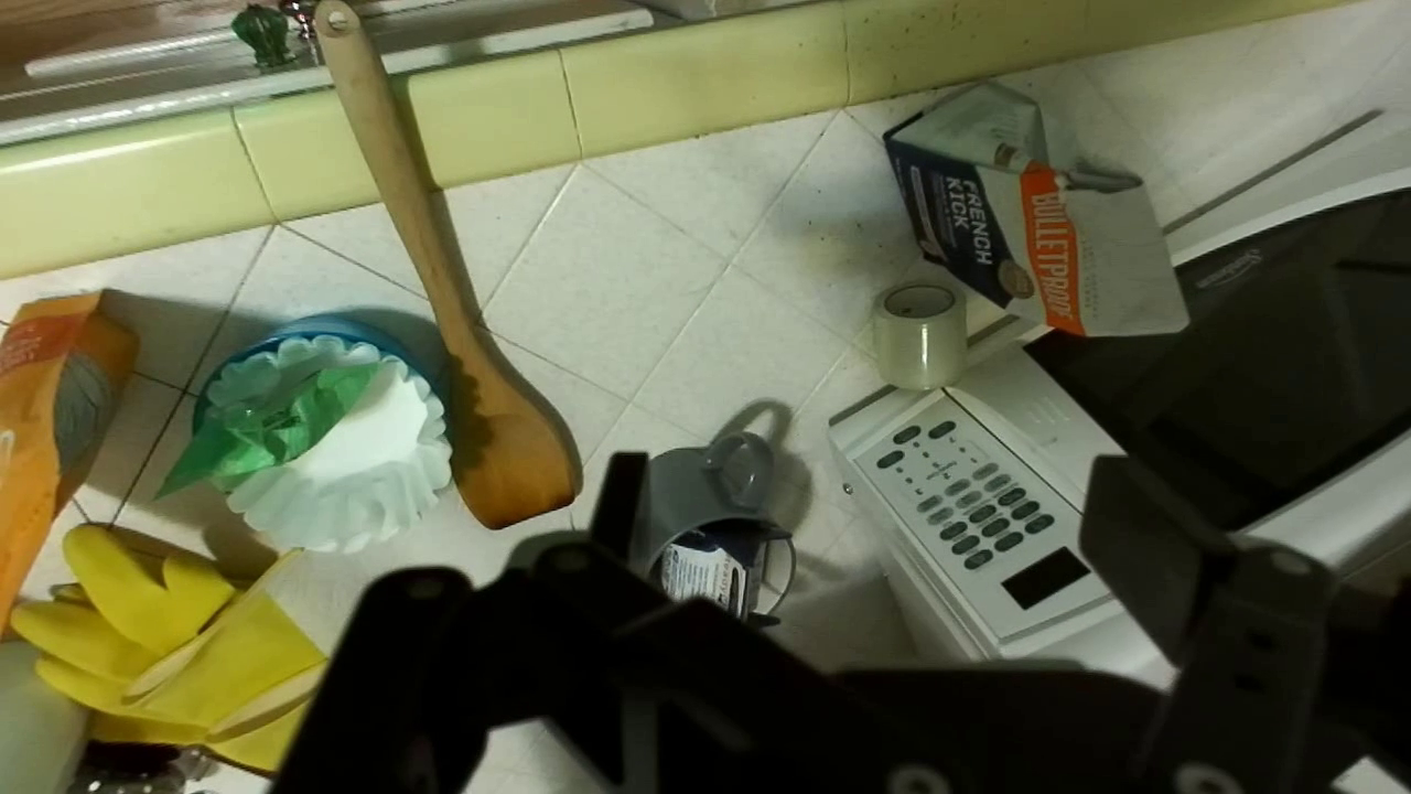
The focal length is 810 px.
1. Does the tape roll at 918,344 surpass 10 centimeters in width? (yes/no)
no
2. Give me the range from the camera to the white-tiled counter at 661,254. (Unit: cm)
The camera is 46.7 centimeters from the white-tiled counter at 661,254.
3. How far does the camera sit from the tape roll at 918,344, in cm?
50.4 centimeters from the camera.
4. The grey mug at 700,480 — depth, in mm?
About 501 millimeters.
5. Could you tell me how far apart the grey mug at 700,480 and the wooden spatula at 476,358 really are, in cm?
About 15.2 centimeters.
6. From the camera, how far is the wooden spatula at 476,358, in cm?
Roughly 45.4 centimeters from the viewpoint.
